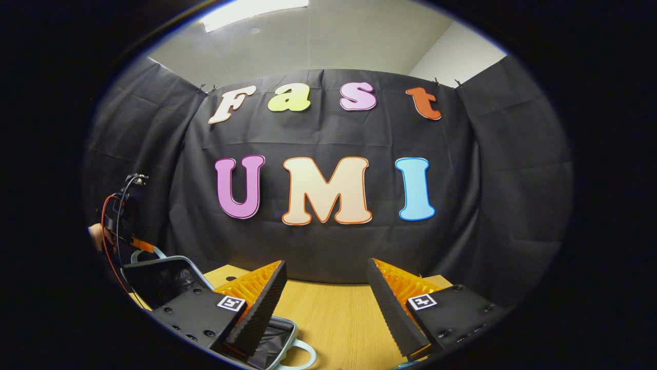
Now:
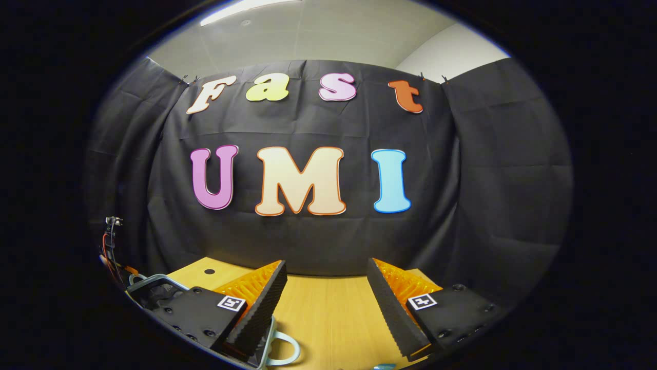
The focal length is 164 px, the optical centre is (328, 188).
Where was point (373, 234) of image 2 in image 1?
[398, 242]
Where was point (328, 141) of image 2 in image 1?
[353, 151]
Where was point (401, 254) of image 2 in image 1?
[424, 261]
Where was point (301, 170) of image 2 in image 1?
[327, 180]
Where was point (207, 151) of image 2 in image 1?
[232, 161]
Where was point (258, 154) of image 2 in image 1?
[285, 164]
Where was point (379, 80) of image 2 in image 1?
[397, 88]
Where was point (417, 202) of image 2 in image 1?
[441, 209]
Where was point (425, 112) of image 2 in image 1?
[443, 119]
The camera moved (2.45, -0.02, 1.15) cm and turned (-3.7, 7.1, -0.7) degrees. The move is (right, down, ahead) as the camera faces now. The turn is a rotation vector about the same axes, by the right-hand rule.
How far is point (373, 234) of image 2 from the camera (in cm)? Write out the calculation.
In image 1: (398, 242)
Lens distortion: too large to triangulate
Depth by eye ≈ 65.3 cm
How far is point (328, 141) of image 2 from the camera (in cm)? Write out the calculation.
In image 1: (353, 151)
Lens distortion: too large to triangulate
Depth by eye ≈ 67.1 cm
